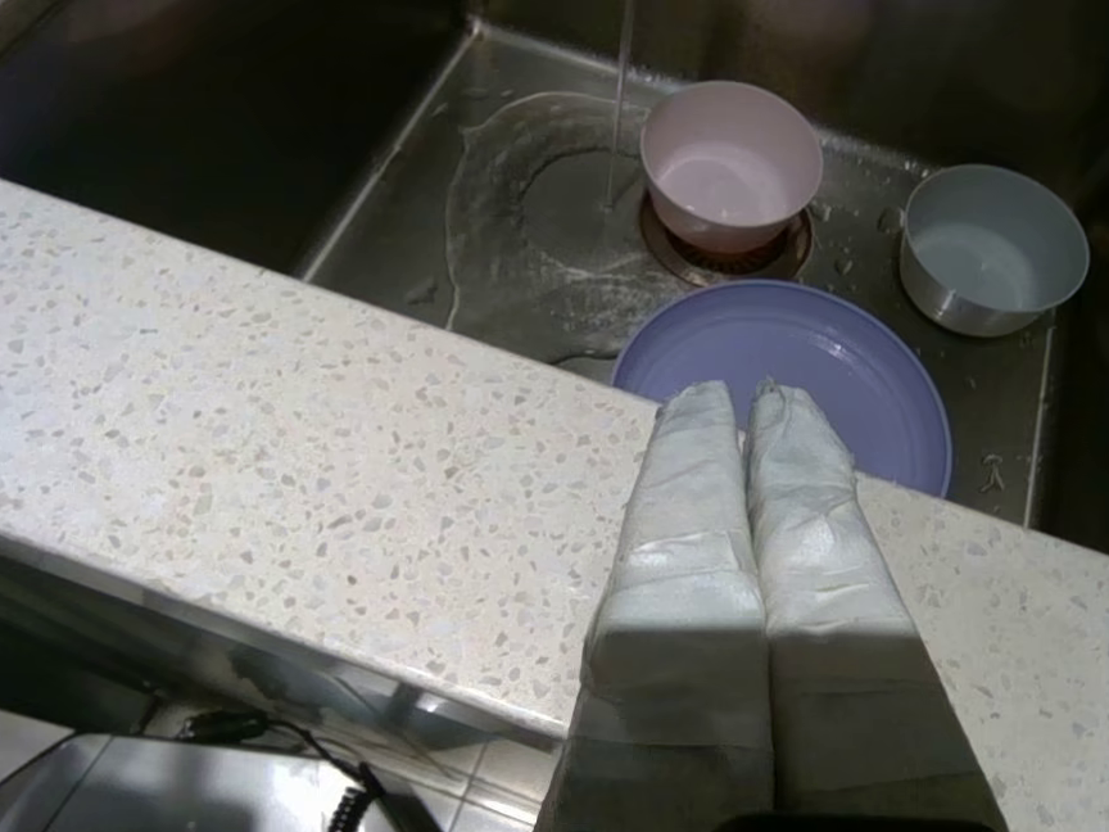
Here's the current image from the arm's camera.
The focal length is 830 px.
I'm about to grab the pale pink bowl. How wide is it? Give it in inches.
4.7
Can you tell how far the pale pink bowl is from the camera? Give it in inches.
23.0
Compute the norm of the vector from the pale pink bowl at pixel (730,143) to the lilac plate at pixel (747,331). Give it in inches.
6.3
